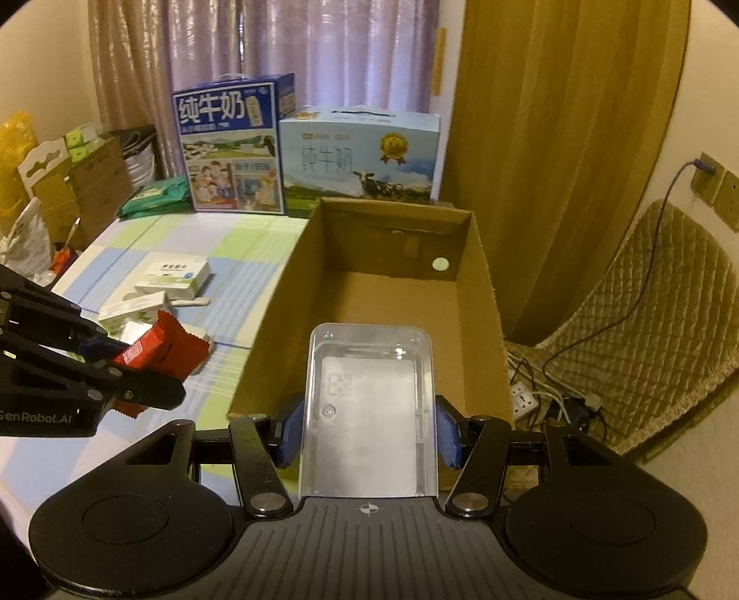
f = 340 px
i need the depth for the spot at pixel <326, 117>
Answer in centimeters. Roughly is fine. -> It's about 52 centimeters away.
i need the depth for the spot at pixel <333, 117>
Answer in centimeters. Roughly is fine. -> It's about 52 centimeters away.
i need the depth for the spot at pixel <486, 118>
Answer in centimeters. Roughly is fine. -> It's about 57 centimeters away.
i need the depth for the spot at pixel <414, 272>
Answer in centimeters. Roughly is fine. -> It's about 53 centimeters away.
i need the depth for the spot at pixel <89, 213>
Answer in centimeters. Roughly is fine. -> It's about 98 centimeters away.
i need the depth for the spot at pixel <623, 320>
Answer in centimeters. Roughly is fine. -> It's about 59 centimeters away.
